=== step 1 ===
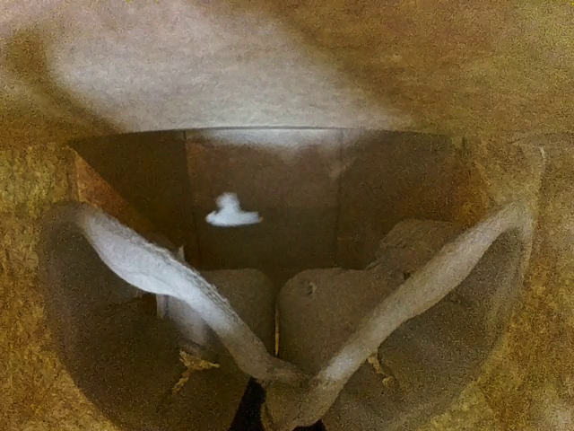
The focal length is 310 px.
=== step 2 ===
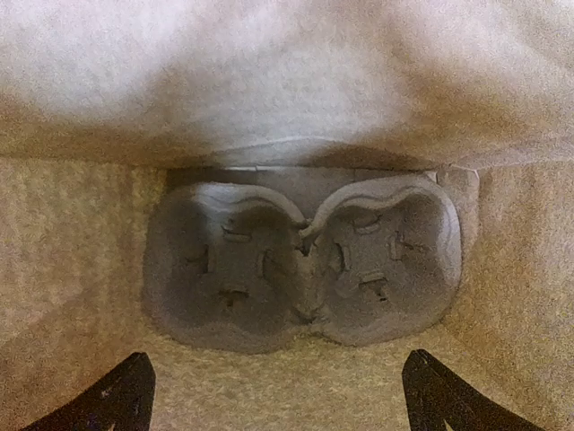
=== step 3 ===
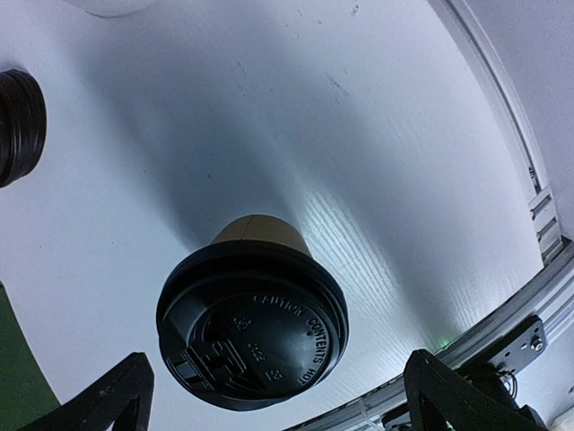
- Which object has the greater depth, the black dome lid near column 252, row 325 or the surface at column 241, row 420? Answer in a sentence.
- Measured from the camera, the farther of the black dome lid near column 252, row 325 and the surface at column 241, row 420 is the surface at column 241, row 420.
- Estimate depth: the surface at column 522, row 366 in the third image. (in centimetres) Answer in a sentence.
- The surface at column 522, row 366 in the third image appears at a camera distance of 24.4 centimeters.
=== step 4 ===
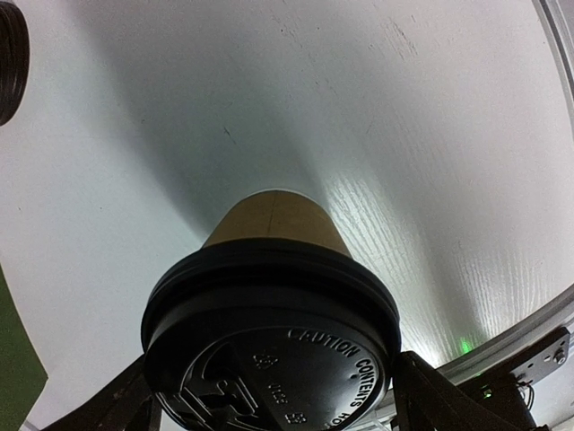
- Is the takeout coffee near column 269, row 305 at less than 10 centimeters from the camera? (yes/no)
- Yes.
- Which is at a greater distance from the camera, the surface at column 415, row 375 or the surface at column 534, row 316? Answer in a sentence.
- Of the surface at column 415, row 375 and the surface at column 534, row 316, the one sitting further away is the surface at column 534, row 316.
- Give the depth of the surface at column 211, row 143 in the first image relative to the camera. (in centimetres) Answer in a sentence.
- The z-distance from the camera to the surface at column 211, row 143 in the first image is 14.0 centimeters.
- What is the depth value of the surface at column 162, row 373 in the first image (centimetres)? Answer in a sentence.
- The range from the camera to the surface at column 162, row 373 in the first image is 8.9 centimeters.
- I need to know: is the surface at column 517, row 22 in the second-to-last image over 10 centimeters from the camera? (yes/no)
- Yes.
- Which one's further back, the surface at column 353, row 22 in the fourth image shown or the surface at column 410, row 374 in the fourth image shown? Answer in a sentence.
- Between the surface at column 410, row 374 in the fourth image shown and the surface at column 353, row 22 in the fourth image shown, the one that lies farther from the camera is the surface at column 353, row 22 in the fourth image shown.
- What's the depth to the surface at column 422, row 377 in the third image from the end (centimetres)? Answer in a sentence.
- Seen from the camera, the surface at column 422, row 377 in the third image from the end lies at a depth of 8.0 centimeters.
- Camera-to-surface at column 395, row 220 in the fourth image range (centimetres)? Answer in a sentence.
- The camera sees the surface at column 395, row 220 in the fourth image at a depth of 16.8 centimeters.
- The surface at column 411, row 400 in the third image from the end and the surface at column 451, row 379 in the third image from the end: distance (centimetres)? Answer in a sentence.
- The estimated distance from the surface at column 451, row 379 in the third image from the end to the surface at column 411, row 400 in the third image from the end is 2.5 centimeters.
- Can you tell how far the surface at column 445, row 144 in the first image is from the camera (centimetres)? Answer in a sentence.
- The distance between the lens and the surface at column 445, row 144 in the first image is 13.7 centimeters.
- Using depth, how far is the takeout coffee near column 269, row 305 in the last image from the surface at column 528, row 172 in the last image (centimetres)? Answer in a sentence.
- The distance of the takeout coffee near column 269, row 305 in the last image from the surface at column 528, row 172 in the last image is about 18.4 centimeters.
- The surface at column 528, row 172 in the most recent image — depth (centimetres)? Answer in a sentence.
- The camera depth at the surface at column 528, row 172 in the most recent image is 14.9 centimeters.
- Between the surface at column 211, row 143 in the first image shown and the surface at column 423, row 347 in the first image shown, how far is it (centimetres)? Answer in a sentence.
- The surface at column 423, row 347 in the first image shown and the surface at column 211, row 143 in the first image shown are 12.9 centimeters apart.
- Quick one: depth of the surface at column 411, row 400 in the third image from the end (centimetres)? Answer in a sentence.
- The distance from the camera to the surface at column 411, row 400 in the third image from the end is 8.6 centimeters.
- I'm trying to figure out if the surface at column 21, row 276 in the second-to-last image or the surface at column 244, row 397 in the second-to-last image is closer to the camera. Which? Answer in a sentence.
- The surface at column 21, row 276 in the second-to-last image and the surface at column 244, row 397 in the second-to-last image differ in depth, and the closer of them is the surface at column 244, row 397 in the second-to-last image.
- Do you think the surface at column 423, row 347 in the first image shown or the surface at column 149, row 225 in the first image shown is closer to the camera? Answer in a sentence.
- Looking at the surface at column 423, row 347 in the first image shown and the surface at column 149, row 225 in the first image shown, what sits nearer the lens is the surface at column 423, row 347 in the first image shown.
